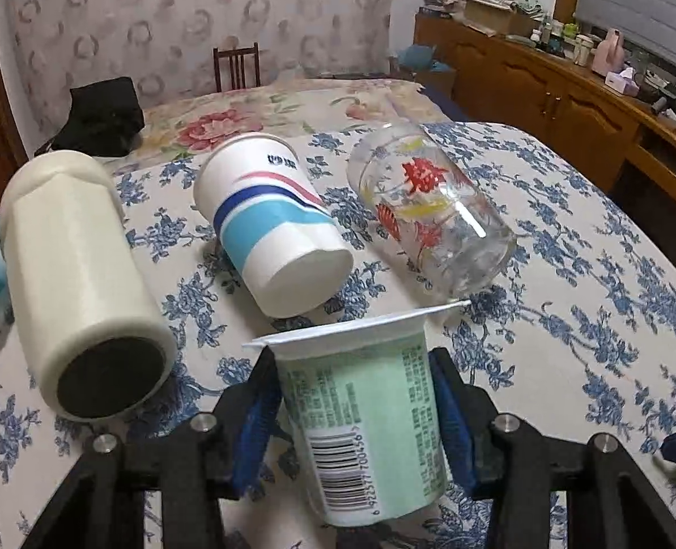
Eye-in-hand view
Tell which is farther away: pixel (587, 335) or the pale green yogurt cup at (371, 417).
Pixel (587, 335)
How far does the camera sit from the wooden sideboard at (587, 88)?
88.4 cm
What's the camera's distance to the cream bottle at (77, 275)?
10.7 cm
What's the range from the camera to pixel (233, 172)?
16.5 cm
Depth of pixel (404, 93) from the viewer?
111.5 cm
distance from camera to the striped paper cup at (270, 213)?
15.3 cm
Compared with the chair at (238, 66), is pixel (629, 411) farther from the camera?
No
